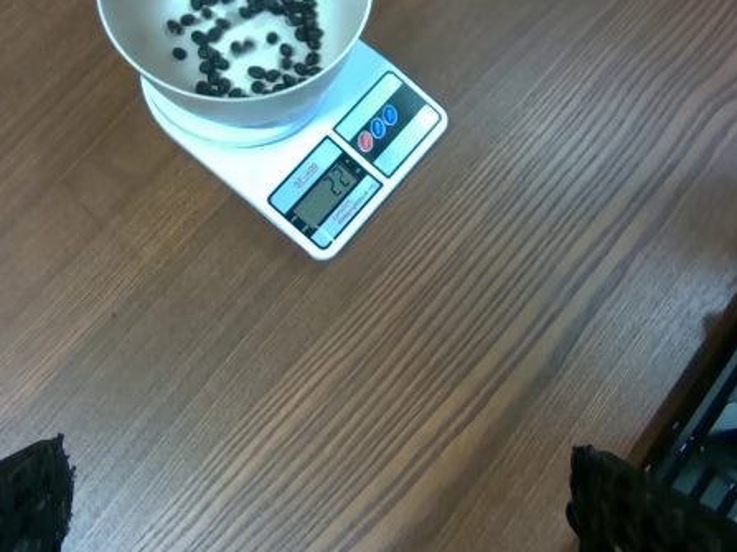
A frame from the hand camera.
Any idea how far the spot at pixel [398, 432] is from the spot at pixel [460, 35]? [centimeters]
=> 31.8
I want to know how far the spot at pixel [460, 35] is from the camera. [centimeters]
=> 44.4
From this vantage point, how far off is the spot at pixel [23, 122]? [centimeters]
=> 39.0
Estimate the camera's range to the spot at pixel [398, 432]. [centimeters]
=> 37.0
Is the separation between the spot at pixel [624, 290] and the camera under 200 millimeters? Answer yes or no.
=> No.
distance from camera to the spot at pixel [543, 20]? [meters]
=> 0.456
